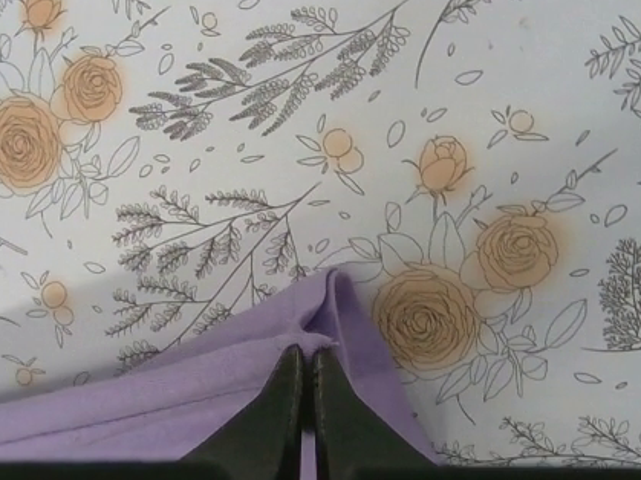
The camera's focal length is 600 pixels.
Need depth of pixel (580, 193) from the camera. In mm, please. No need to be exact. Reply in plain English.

Maybe 203 millimeters.

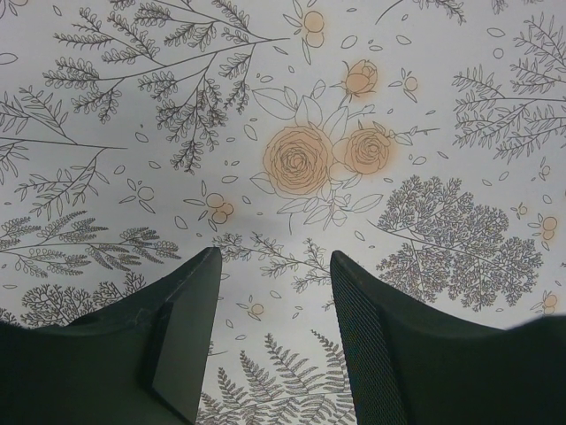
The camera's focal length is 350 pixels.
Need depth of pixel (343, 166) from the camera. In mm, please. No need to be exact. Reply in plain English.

Maybe 199 millimeters.

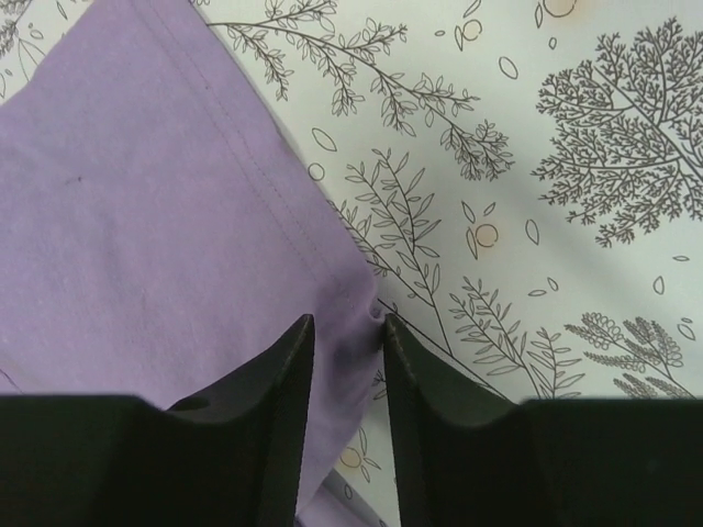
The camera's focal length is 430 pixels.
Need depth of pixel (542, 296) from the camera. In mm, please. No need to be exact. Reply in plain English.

Maybe 138 millimeters.

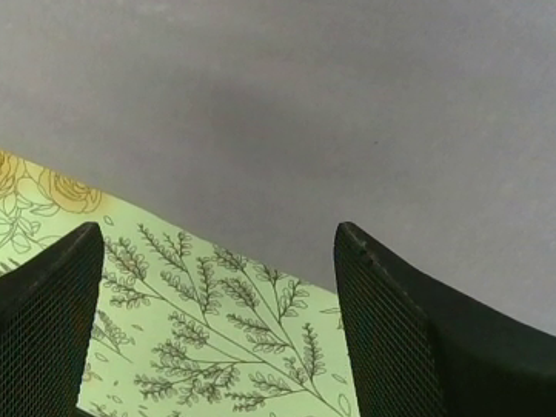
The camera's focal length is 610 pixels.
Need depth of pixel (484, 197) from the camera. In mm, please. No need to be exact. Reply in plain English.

Maybe 204 millimeters.

